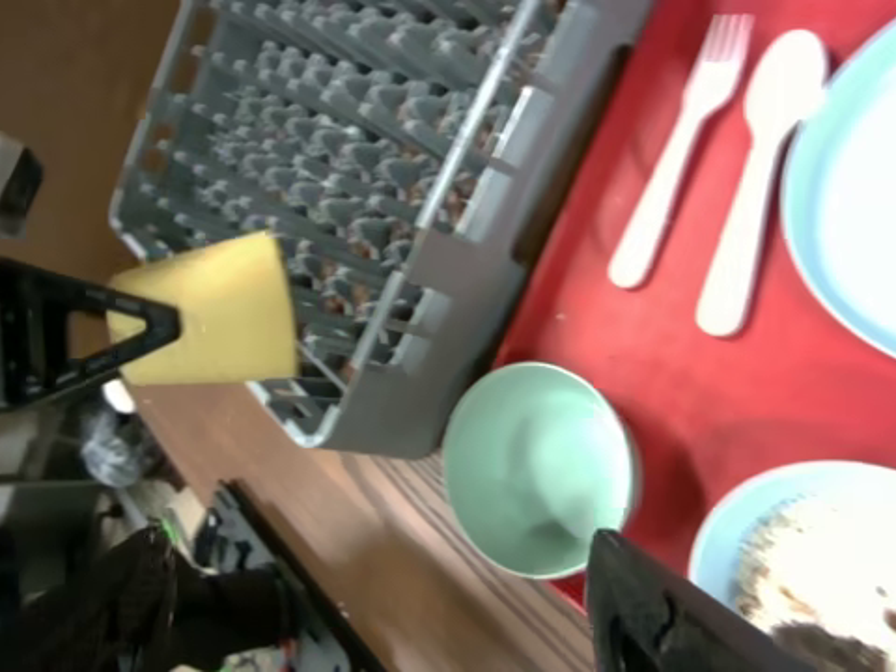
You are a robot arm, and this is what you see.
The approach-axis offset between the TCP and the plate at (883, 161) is 22.1 centimetres.
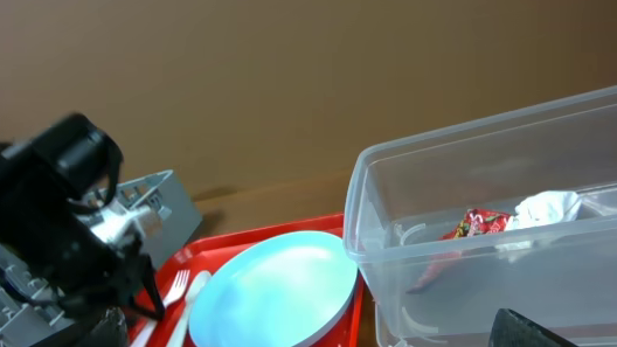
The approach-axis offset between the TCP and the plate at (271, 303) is 23.7 centimetres.
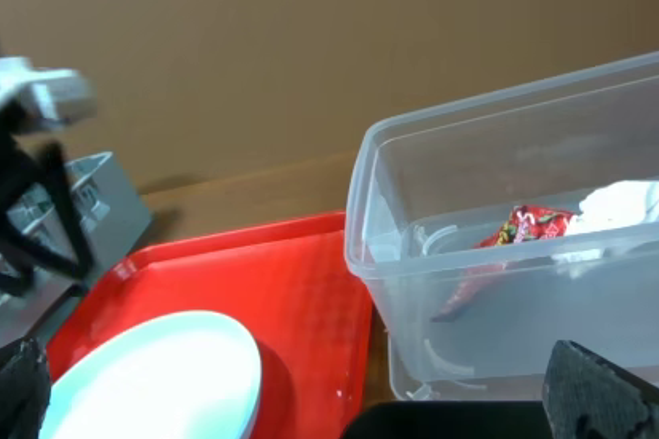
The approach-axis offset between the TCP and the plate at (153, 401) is 19.0 centimetres.
